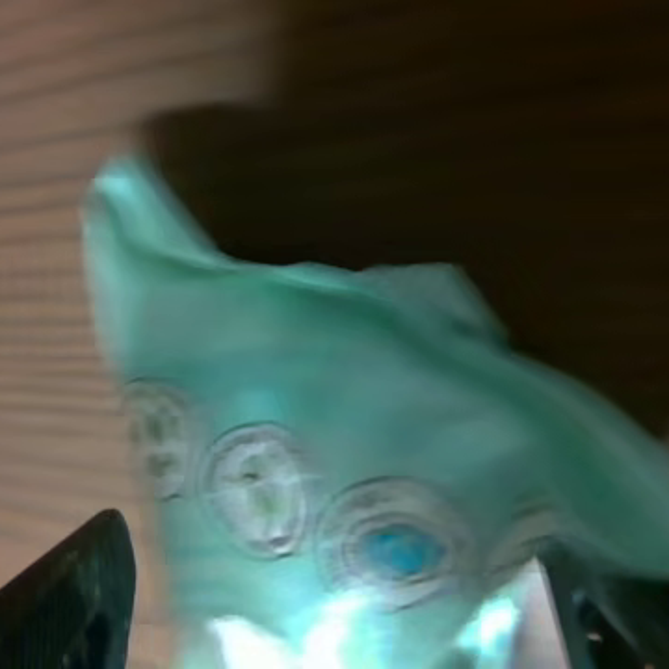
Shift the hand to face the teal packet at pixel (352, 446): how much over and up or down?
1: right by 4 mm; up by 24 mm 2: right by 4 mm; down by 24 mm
1
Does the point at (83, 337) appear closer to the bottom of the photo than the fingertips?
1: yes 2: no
2
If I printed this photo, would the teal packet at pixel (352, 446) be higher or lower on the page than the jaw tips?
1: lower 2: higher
2
